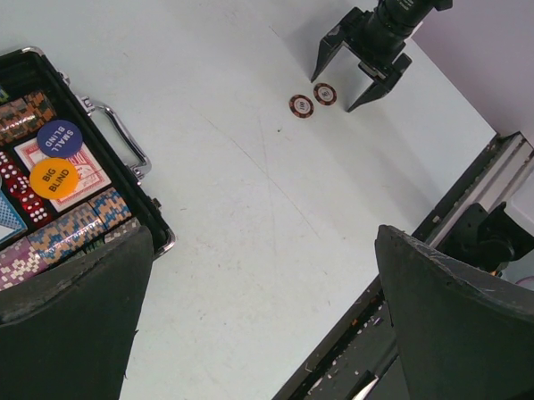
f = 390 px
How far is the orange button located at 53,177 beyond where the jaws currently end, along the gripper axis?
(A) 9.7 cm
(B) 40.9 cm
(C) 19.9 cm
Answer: (C)
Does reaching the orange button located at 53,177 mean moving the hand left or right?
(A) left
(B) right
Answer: (A)
